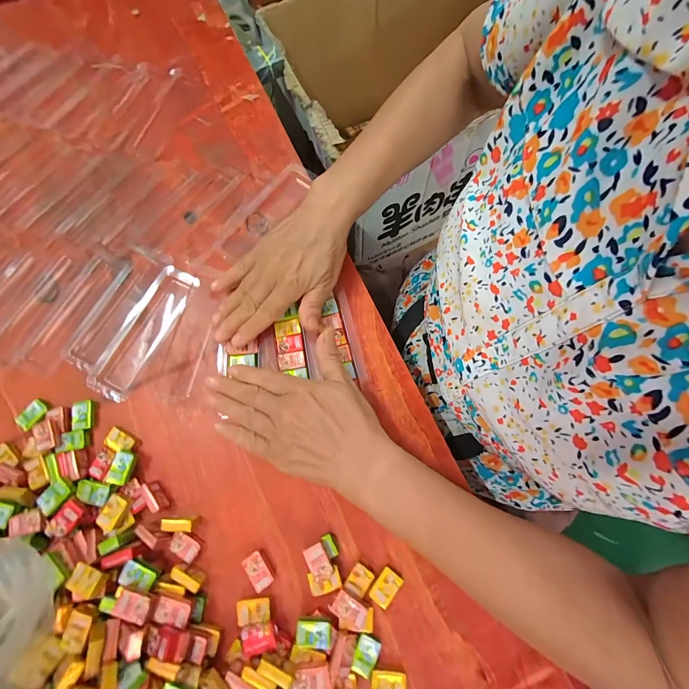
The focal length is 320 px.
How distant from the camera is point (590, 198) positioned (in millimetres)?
165

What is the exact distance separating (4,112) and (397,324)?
54.5cm

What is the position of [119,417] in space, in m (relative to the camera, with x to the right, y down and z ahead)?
(-0.211, 0.068, 0.298)

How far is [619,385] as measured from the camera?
16.0 centimetres

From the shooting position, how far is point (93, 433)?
0.968 ft

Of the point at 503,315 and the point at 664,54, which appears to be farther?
the point at 503,315

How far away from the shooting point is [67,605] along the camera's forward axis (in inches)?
9.32

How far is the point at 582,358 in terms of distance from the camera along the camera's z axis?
0.561 ft

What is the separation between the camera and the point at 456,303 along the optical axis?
257 mm

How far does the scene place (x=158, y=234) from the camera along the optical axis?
347 millimetres

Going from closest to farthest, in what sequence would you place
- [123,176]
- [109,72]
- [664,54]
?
1. [664,54]
2. [123,176]
3. [109,72]

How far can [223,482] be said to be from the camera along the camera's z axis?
0.287 meters

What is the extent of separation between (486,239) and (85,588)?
1.281 feet

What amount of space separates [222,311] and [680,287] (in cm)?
30.7

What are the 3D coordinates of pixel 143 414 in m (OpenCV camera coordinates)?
(-0.189, 0.065, 0.299)

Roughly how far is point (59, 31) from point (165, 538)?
64.2cm

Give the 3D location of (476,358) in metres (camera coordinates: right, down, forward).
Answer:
(0.099, 0.011, 0.238)

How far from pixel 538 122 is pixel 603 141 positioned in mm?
53

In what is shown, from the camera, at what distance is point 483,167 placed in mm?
238

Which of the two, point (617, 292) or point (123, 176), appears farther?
point (123, 176)

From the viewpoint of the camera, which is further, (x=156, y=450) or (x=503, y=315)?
(x=156, y=450)

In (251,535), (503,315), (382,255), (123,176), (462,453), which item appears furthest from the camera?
(382,255)

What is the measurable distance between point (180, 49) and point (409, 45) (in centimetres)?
47.7
